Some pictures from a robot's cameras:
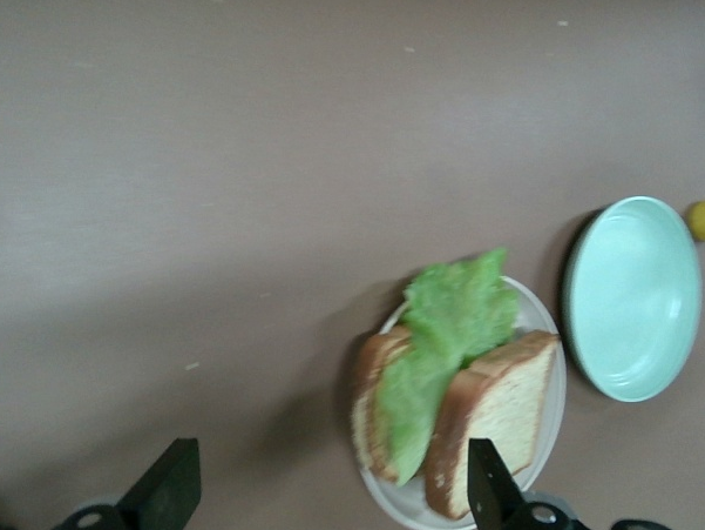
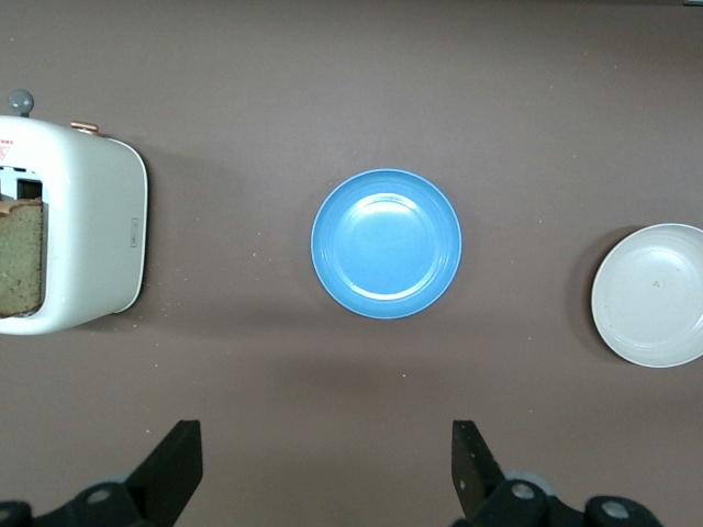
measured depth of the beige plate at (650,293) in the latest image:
58.6 centimeters
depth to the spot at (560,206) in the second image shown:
58.3 centimeters
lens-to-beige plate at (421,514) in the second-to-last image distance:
33.4 centimeters
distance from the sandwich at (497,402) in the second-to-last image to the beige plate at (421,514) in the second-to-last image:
11.2 centimeters
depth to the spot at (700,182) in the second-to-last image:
52.2 centimeters
